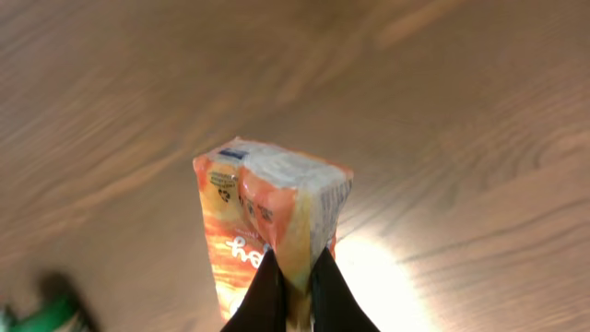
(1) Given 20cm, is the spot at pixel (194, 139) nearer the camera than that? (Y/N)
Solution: N
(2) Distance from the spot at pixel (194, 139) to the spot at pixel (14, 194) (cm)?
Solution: That's roughly 25.7cm.
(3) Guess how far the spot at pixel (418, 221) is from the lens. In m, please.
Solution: Around 0.328m.
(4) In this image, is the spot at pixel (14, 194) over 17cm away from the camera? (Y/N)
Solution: Y
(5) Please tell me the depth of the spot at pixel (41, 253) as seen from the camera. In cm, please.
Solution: It's about 39.2cm away.
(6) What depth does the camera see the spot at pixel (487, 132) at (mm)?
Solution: It's 300mm away.
